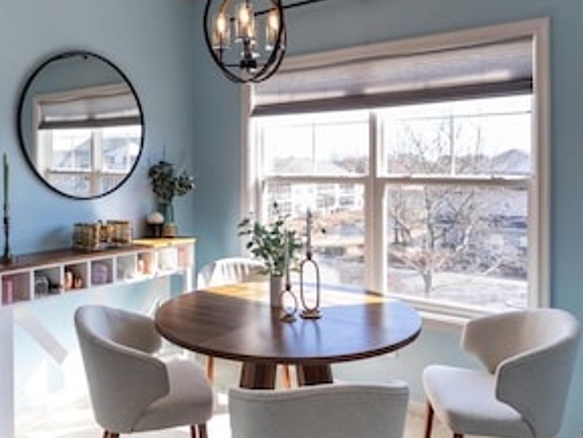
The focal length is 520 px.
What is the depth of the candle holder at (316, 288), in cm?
229.1
